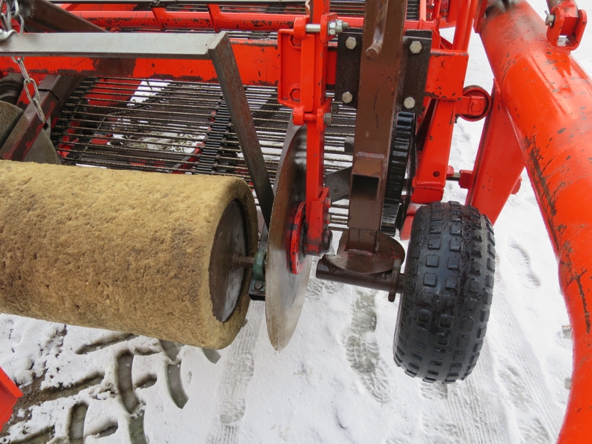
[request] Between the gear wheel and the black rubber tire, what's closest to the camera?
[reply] black rubber tire
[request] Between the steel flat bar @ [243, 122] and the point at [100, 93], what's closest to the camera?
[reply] steel flat bar @ [243, 122]
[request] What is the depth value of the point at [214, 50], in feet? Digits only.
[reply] 3.6
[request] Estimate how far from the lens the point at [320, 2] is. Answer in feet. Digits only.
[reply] 4.0
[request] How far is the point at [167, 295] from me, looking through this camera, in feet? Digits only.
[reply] 3.9
